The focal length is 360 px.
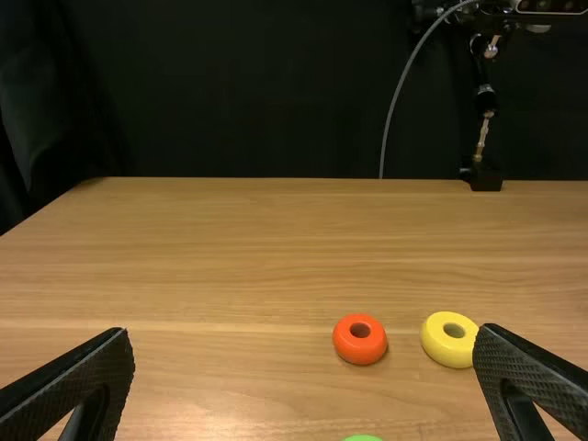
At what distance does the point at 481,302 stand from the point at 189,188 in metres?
0.451

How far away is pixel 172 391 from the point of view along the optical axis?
0.261 meters

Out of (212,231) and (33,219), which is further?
(33,219)

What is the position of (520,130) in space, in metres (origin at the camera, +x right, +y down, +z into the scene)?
(0.430, -0.169, 0.686)

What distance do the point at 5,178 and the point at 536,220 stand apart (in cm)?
80.5

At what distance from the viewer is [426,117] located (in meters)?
0.651

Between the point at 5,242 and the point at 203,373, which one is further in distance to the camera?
the point at 5,242

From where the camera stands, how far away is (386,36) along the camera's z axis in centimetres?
59.2

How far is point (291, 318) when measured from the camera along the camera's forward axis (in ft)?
1.078

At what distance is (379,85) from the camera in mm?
627

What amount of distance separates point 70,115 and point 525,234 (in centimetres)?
68.7

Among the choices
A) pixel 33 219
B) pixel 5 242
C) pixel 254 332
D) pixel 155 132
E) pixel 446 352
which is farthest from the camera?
pixel 155 132

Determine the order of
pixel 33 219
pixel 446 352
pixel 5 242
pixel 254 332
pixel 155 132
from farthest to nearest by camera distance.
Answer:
pixel 155 132 → pixel 33 219 → pixel 5 242 → pixel 254 332 → pixel 446 352

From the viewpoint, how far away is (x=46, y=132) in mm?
537

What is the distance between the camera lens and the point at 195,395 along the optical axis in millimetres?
259

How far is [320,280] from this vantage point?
1.235 feet

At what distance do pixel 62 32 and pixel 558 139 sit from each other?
900 mm

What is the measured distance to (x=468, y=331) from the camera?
28.5 cm

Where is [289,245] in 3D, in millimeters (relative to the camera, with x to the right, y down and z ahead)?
(-9, 33, 436)

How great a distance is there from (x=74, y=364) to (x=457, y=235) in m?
0.458

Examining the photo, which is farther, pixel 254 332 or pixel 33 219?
pixel 33 219

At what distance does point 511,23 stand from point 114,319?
0.550 meters

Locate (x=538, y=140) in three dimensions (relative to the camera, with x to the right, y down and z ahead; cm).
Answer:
(46.9, -15.3, 69.1)
